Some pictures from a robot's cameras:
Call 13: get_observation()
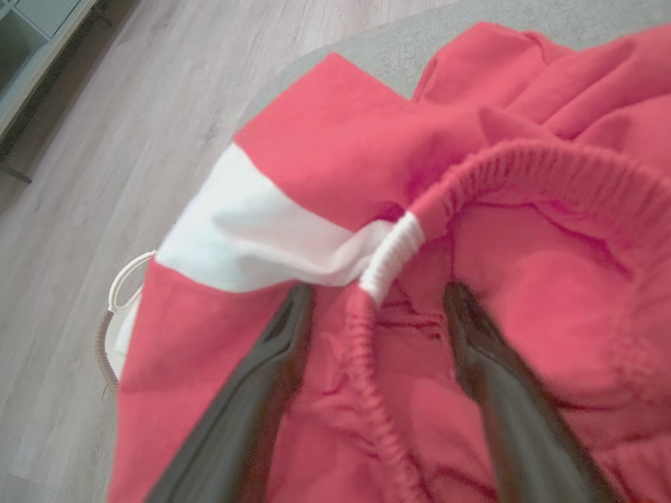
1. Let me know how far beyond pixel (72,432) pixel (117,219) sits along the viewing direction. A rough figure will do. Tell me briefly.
by 28 cm
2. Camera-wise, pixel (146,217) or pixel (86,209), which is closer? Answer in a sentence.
Pixel (146,217) is nearer.
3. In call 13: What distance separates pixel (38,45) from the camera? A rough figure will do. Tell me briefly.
Somewhere near 141 cm.
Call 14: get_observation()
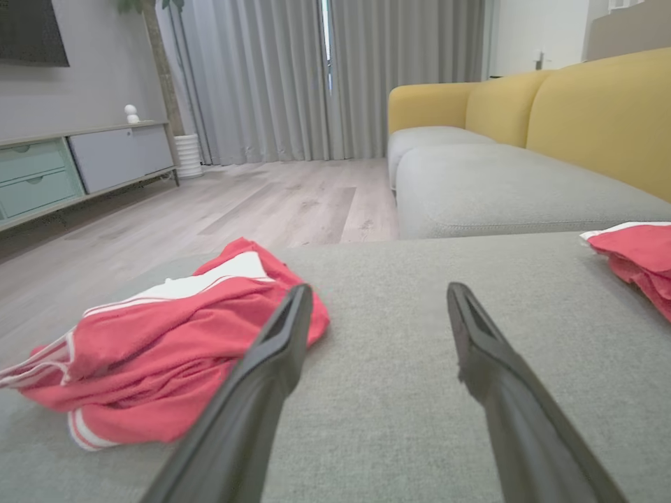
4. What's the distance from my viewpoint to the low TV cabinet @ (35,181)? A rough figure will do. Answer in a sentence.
It's about 176 cm away.
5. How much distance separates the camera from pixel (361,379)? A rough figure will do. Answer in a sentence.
It's roughly 23 cm from the lens.
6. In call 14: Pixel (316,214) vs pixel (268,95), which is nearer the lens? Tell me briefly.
Looks like pixel (316,214).
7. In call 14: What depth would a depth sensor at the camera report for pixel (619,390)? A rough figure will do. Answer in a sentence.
It's 19 cm away.
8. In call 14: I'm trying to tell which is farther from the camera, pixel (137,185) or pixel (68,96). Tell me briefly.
Looks like pixel (137,185).
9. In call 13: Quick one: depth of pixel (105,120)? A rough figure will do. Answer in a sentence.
It's 135 cm away.
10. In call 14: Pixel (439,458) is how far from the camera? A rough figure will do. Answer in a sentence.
It's roughly 18 cm from the lens.
